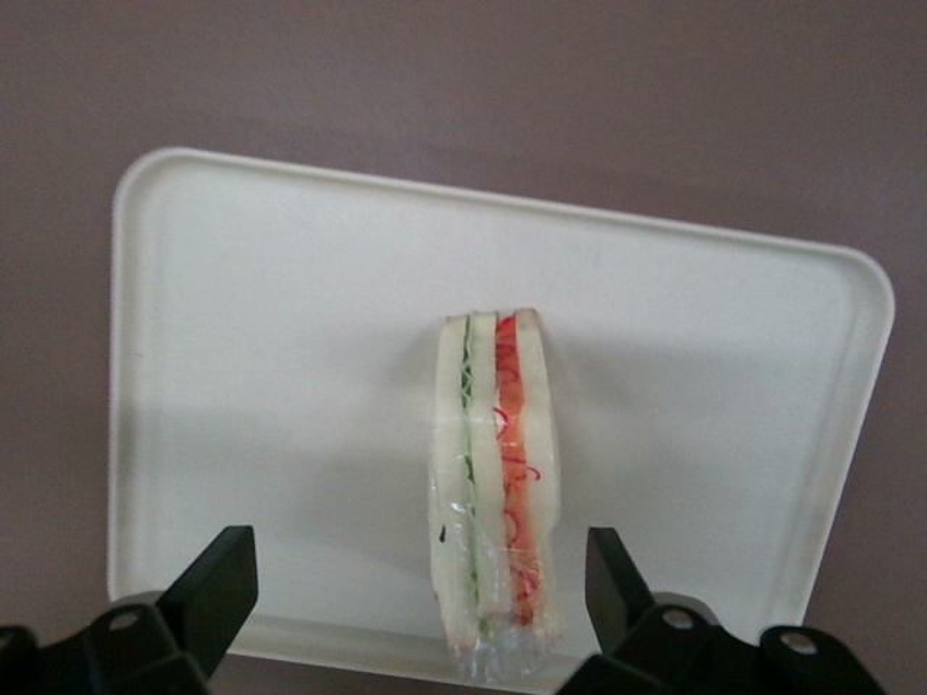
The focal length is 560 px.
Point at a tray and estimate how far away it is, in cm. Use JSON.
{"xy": [261, 377], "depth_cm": 28.7}
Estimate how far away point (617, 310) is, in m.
0.277
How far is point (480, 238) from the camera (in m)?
0.271
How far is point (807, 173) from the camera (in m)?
0.265
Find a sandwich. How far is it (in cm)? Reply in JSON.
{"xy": [493, 494], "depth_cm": 21.6}
